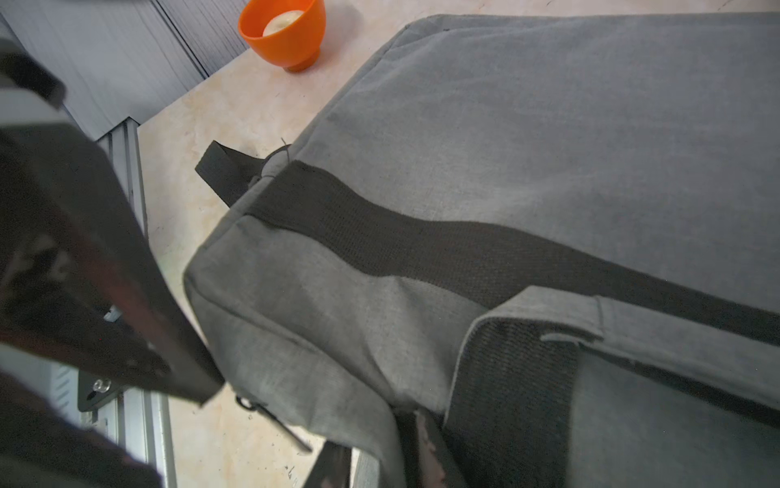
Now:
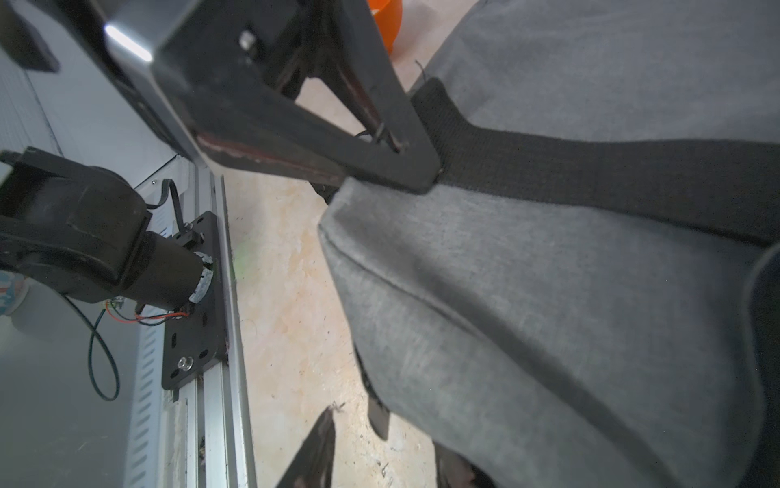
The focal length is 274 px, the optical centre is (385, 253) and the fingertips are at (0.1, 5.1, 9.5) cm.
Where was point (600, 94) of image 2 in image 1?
[441, 170]
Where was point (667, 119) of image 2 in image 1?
[475, 202]
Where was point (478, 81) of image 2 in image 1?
[346, 148]
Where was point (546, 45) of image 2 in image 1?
[416, 109]
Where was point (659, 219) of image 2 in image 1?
[441, 286]
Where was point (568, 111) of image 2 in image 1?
[414, 184]
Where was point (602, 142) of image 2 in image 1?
[427, 220]
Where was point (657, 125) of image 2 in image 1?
[468, 206]
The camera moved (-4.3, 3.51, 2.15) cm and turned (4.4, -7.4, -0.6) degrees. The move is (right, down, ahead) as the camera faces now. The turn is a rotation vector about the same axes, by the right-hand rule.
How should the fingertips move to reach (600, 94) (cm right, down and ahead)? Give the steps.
Same point in image 1: (441, 170)
Lens distortion: small
With the camera's turn undone = (441, 170) rotated by (-4.4, 7.4, 0.6) degrees = (478, 191)
Shift in x = 478 - 600 = -122 px
Pixels from centre = 478 - 385 = 93 px
Depth = (focal length * move right - pixels from centre * move ahead) / shift = (274 * (-4.3) - 93 * 2.15) / (-122) = (-1178.2 - 199.95) / (-122) = -1378.15 / (-122) = 11.3 cm
Right of the camera ~ 8.9 cm
Down from the camera ~ -6.1 cm
From the fingertips = (right, down, depth) - fingertips = (8.9, -6.1, 11.3) - (0.1, 5.1, 9.5) = (8.8, -11.2, 1.8) cm
Between the fingers? no
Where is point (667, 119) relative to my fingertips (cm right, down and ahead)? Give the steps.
Same point in image 1: (475, 202)
Lens distortion: small
With the camera's turn undone = (475, 202) rotated by (-4.4, 7.4, 0.6) degrees = (515, 223)
Shift in x = 515 - 667 = -152 px
Pixels from centre = 515 - 385 = 130 px
Depth = (focal length * move right - pixels from centre * move ahead) / shift = (274 * (-4.3) - 130 * 2.15) / (-152) = (-1178.2 - 279.5) / (-152) = -1457.7 / (-152) = 9.6 cm
Right of the camera ~ 9.9 cm
Down from the camera ~ -4.4 cm
From the fingertips = (right, down, depth) - fingertips = (9.9, -4.4, 9.6) - (0.1, 5.1, 9.5) = (9.8, -9.5, 0.1) cm
Between the fingers? no
